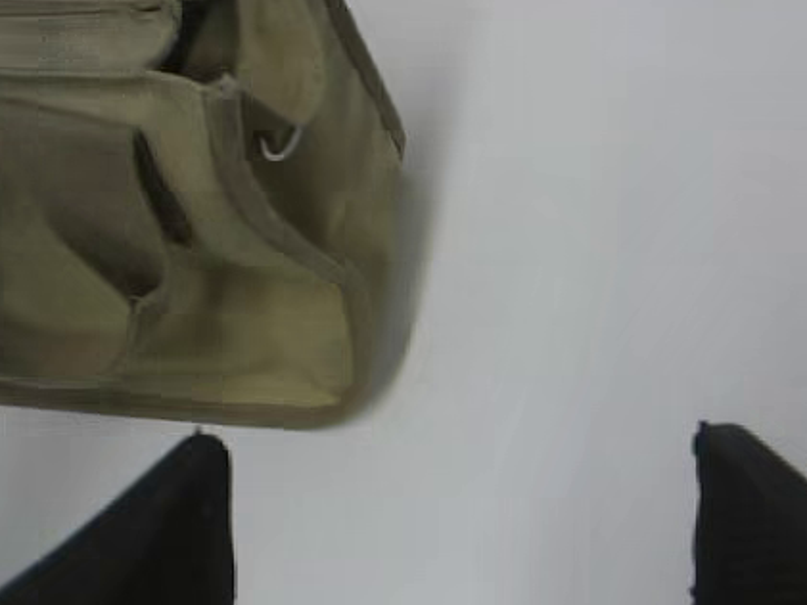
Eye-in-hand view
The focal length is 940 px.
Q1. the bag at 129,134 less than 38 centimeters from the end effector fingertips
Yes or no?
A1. yes

